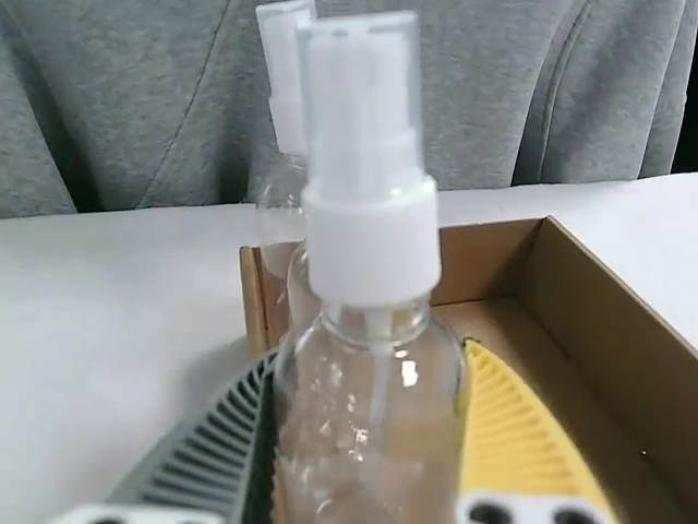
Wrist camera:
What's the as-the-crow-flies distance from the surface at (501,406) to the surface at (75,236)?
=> 29.0 cm.
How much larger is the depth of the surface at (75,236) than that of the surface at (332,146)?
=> 23.0 cm.
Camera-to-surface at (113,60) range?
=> 29.5 cm.
